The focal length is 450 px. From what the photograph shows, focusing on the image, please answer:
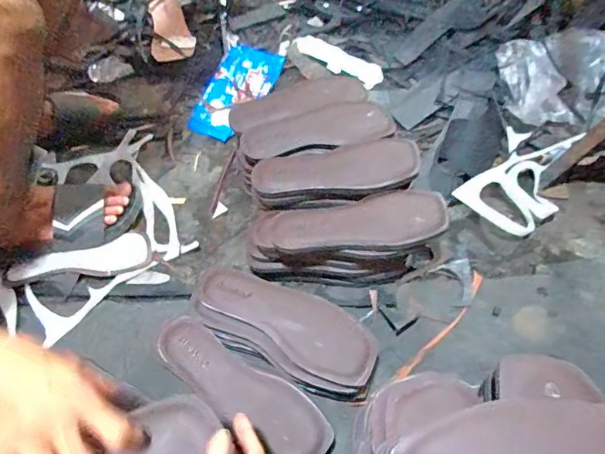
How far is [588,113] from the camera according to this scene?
874mm

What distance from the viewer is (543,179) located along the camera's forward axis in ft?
2.601

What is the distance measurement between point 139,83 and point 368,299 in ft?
2.126

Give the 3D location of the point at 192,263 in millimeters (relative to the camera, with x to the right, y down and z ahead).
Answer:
(-183, 61, 722)

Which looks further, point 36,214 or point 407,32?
point 407,32

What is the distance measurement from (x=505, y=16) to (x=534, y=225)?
1.324 feet

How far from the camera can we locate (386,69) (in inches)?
36.88

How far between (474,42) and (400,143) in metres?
0.372

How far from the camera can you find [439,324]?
2.134 ft

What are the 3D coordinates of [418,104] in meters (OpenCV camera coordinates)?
(0.211, -0.226, 0.889)

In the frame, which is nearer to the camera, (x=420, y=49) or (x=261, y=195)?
(x=261, y=195)

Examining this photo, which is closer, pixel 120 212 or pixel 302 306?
pixel 302 306

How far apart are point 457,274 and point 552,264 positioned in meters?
0.147

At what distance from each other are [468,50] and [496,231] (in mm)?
369

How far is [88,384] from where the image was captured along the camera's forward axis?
333 mm

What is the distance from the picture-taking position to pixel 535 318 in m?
0.668

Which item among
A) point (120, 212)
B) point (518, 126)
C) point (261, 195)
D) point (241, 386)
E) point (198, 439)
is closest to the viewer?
point (198, 439)

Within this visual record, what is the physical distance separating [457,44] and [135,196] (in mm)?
670

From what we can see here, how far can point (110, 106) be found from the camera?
0.885m

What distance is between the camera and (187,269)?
0.718m

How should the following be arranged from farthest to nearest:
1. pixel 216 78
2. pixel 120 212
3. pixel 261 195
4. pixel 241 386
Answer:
pixel 216 78 → pixel 120 212 → pixel 261 195 → pixel 241 386

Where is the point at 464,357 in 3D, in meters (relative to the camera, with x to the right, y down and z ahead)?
(0.213, 0.177, 0.622)

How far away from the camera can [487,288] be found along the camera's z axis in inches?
27.35
